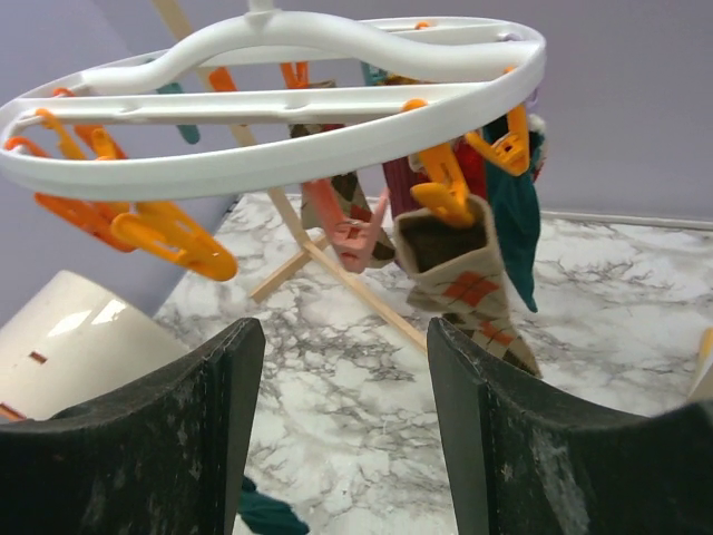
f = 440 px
Taking 10 in as the threshold, is the surface at (x=533, y=327) beyond it from the camera? True or false? True
Compute the depth difference, the surface at (x=175, y=132) minus the surface at (x=255, y=398). Reply in plain English. The depth offset of the surface at (x=175, y=132) relative to the surface at (x=255, y=398) is 30.3 in.
From this vantage point, how far off is the surface at (x=672, y=42)? Reply in plain English. The range from the camera to the surface at (x=672, y=42) is 18.6 in.
Quick one: depth of the surface at (x=181, y=73)? Reply in plain English. The surface at (x=181, y=73) sits 11.8 in from the camera.
How far from the surface at (x=533, y=327) is the surface at (x=181, y=73)? Reply in plain English. Straight-line distance, the surface at (x=181, y=73) to the surface at (x=533, y=327): 20.4 in.
which is deeper the surface at (x=182, y=104) or the surface at (x=370, y=400)
Reply in plain English. Of the pair the surface at (x=182, y=104) and the surface at (x=370, y=400), the one farther out is the surface at (x=370, y=400).
